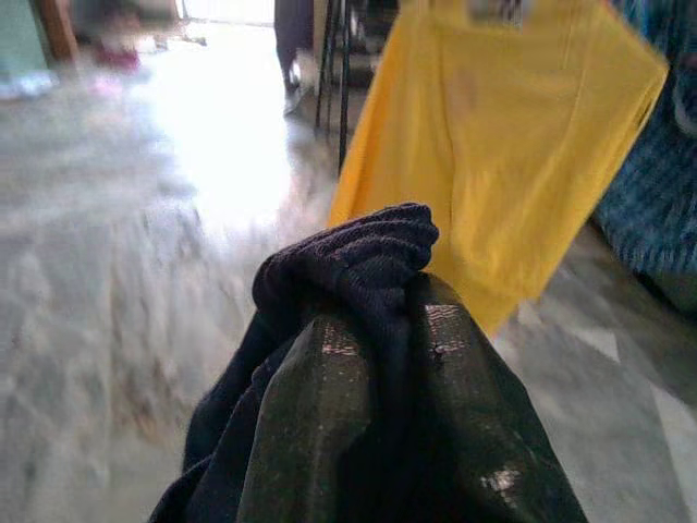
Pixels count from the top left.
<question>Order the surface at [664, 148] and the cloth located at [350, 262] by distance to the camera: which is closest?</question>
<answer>The cloth located at [350, 262] sits closer.</answer>
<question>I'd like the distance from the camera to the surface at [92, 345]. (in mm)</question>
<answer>889 mm, roughly.</answer>
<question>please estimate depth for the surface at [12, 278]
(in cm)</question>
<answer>98.7 cm.</answer>
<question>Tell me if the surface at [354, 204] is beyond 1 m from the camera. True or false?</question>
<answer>false</answer>
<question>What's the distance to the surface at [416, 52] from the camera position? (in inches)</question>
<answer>I'd estimate 23.1 in.</answer>
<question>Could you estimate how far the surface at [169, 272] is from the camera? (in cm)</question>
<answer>Maybe 105.5 cm.</answer>
